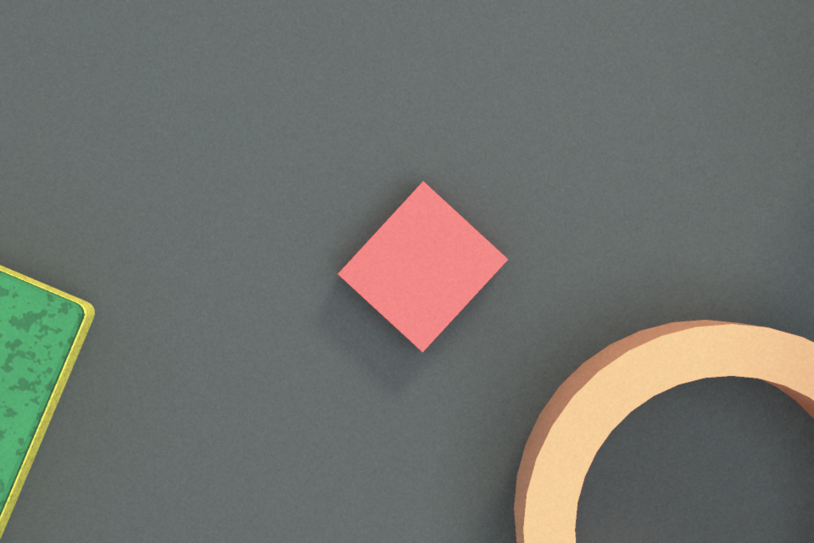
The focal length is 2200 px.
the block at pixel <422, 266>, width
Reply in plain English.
To fit around the block at pixel <422, 266>, the fingers should spread 32 millimetres.

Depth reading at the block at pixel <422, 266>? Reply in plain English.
As far as I can tell, the block at pixel <422, 266> is 571 millimetres from the camera.

